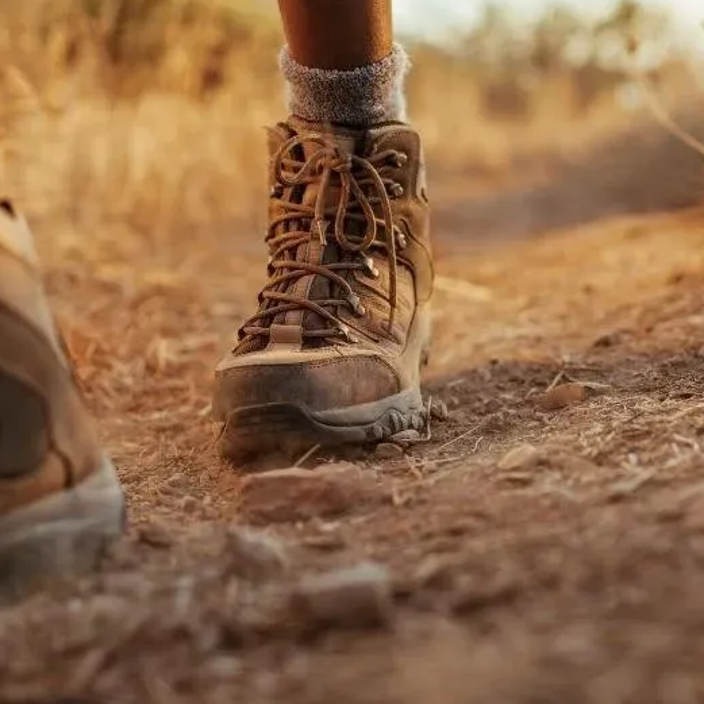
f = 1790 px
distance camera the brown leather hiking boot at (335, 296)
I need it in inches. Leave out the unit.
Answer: 39.2
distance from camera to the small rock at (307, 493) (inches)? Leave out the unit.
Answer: 33.7
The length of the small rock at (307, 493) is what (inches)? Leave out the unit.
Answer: 2.6
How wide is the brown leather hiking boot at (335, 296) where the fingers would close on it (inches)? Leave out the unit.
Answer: 3.6
